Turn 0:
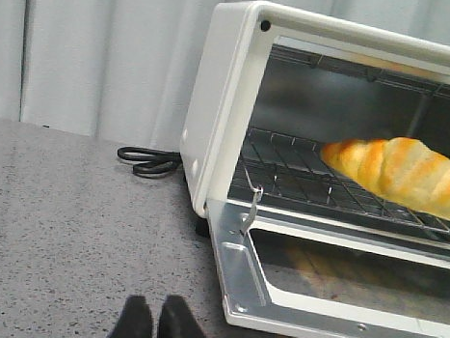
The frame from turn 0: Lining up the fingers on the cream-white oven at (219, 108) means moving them 5.5 cm right and 0.2 cm up.
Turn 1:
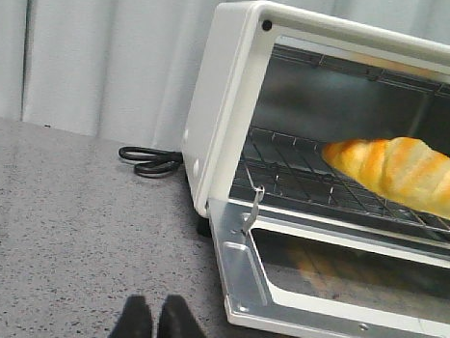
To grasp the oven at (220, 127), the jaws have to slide right.
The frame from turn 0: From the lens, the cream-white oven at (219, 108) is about 38.8 cm away.
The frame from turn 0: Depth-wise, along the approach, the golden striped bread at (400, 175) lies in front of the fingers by 26.8 cm.
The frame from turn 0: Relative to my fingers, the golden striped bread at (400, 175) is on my right.
